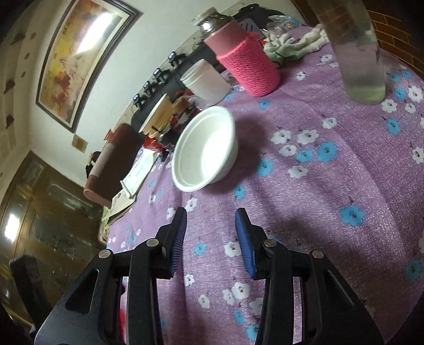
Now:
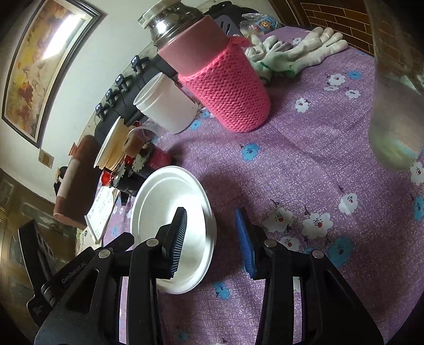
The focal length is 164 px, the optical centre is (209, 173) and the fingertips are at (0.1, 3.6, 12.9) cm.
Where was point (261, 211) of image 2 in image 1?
[269, 132]
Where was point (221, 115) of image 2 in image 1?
[245, 82]
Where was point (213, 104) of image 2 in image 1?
[239, 73]
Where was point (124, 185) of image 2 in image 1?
[166, 141]
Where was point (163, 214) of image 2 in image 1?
[200, 148]
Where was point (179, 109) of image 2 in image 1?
[216, 85]
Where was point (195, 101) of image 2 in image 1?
[229, 82]
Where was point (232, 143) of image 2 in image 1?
[253, 102]
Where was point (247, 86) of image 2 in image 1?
[260, 62]
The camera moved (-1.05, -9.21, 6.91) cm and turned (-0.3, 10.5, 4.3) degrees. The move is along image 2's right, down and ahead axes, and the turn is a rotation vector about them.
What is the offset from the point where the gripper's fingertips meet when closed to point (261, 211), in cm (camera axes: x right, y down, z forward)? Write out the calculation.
In image 1: (269, 132)
Lens distortion: small
With the camera's turn undone = (269, 132) rotated by (0.3, -10.5, -4.3) degrees = (234, 130)
Disparity in y = 130 - 211 = -81 px
Pixels from centre = 130 - 173 = -43 px
Depth = (focal length * move down - pixels from centre * move ahead) / disparity = (164 * (-9.21) - (-43) * 6.91) / (-81) = (-1510.44 - (-297.13)) / (-81) = -1213.31 / (-81) = 15.0 cm
Right of the camera: about 4.9 cm
Down from the camera: about 3.6 cm
From the fingertips = (right, down, depth) - fingertips = (4.9, 3.6, 15.0) - (0.1, 3.6, 12.9) = (4.8, 0.0, 2.1) cm
Would the fingertips close on that exact spot? no
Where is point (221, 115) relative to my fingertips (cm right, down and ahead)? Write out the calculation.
In image 1: (245, 82)
Lens distortion: too large to triangulate
Depth: about 17.8 cm
Right of the camera: about 1.3 cm
Down from the camera: about -6.6 cm
From the fingertips = (right, down, depth) - fingertips = (1.3, -6.6, 17.8) - (0.1, 3.6, 12.9) = (1.2, -10.2, 4.9) cm
Would the fingertips close on that exact spot? no
